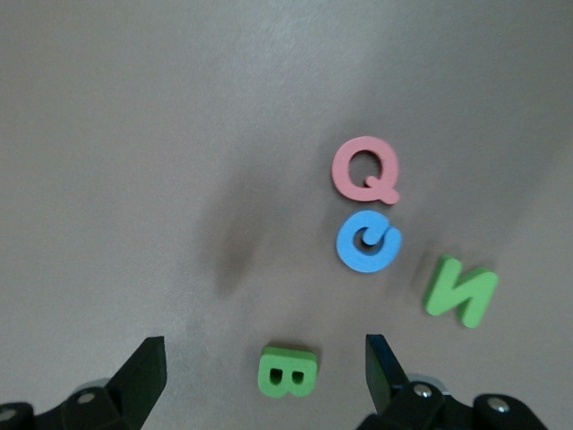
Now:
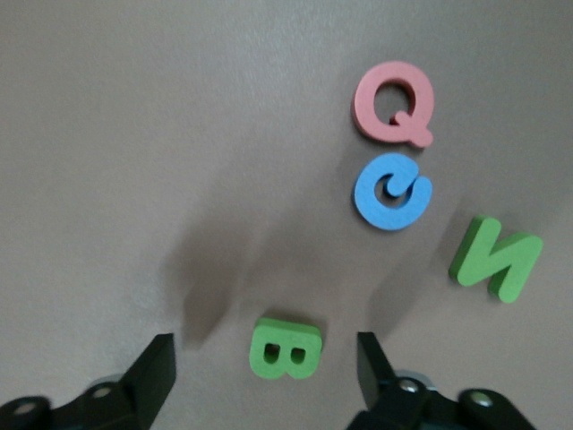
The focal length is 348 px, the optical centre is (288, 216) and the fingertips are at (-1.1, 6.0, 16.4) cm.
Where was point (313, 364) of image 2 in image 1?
[311, 384]
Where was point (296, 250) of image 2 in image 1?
[292, 290]
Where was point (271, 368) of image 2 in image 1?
[276, 388]
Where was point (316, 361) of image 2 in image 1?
[313, 381]
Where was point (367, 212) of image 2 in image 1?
[348, 259]
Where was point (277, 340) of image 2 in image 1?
[280, 365]
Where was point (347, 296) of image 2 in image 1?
[337, 326]
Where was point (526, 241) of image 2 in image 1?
[483, 276]
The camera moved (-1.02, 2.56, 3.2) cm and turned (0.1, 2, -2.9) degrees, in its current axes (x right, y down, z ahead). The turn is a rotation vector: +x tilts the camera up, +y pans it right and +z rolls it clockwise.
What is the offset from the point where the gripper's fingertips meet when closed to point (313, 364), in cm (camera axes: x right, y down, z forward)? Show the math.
In image 1: (311, 384)
Lens distortion: small
Without the rotation = (311, 384) rotated by (-0.1, -2, 2.9) degrees = (290, 385)
Disparity in x = 290 − 313 = -23 px
Pixels from centre = 290 − 288 = 2 px
Depth = (focal length × move right − pixels from centre × move ahead) / disparity = (348 × (-1.02) − 2 × 3.2) / (-23) = (-354.96 − 6.4) / (-23) = -361.36 / (-23) = 15.7 cm
Right of the camera = (x − centre x) × depth / focal length = (313 − 288) × 15.7 / 348 = 1.1 cm
Down from the camera = (y − centre y) × depth / focal length = (364 − 216) × 15.7 / 348 = 6.7 cm
From the fingertips = (right, down, depth) − fingertips = (1.1, 6.7, 15.7) − (-1.1, 6.0, 16.4) = (2.2, 0.7, -0.7) cm
Is that point where the fingertips would close? maybe
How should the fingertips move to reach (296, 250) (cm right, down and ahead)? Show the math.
In image 1: (292, 290)
Lens distortion: small
Without the rotation = (292, 290) rotated by (-0.1, -2, 2.9) degrees = (276, 290)
Disparity in y = 290 − 250 = 40 px
Pixels from centre = 290 − 216 = 74 px
Depth = (focal length × move down − pixels from centre × move ahead) / disparity = (348 × 2.56 − 74 × 3.2) / 40 = (890.88 − 236.8) / 40 = 654.08 / 40 = 16.4 cm
Right of the camera = (x − centre x) × depth / focal length = (296 − 288) × 16.4 / 348 = 0.4 cm
Down from the camera = (y − centre y) × depth / focal length = (250 − 216) × 16.4 / 348 = 1.6 cm
From the fingertips = (right, down, depth) − fingertips = (0.4, 1.6, 16.4) − (-1.1, 6.0, 16.4) = (1.5, -4.4, 0.0) cm
Is that point where the fingertips would close? no
